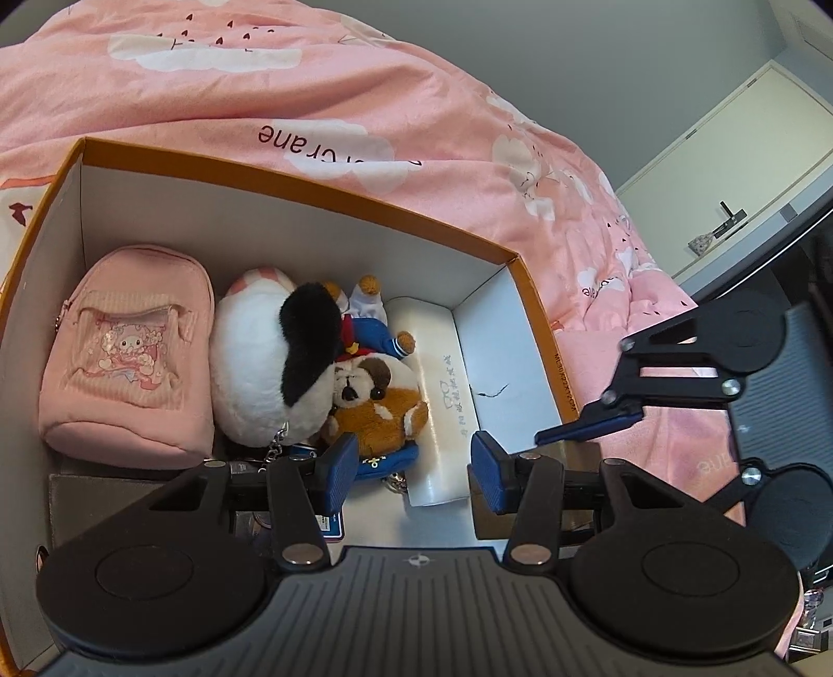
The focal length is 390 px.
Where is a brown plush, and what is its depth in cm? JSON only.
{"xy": [377, 400], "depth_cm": 21.7}
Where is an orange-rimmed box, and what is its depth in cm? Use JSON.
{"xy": [238, 217], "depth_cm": 18.3}
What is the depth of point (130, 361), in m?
0.141
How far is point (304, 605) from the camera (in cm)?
4.5
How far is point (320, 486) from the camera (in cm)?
10.1
